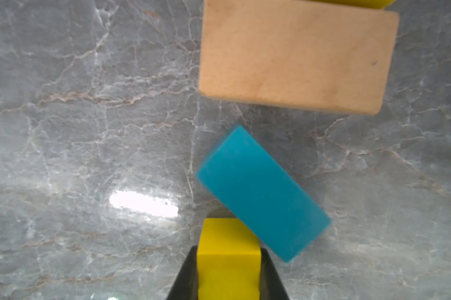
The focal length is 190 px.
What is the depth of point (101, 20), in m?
0.083
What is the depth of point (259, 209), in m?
0.072
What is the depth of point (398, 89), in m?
0.089
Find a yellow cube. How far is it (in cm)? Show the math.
Pixel: (229, 252)
Edge pixels: (197, 262), (260, 263)
Span in the image = √((260 − 197)² + (263 − 262)²) = 63 px
Physical span ≈ 2.6 cm
Distance = focal length × physical span / span in the image = 190 × 2.6 / 63 = 7.8 cm
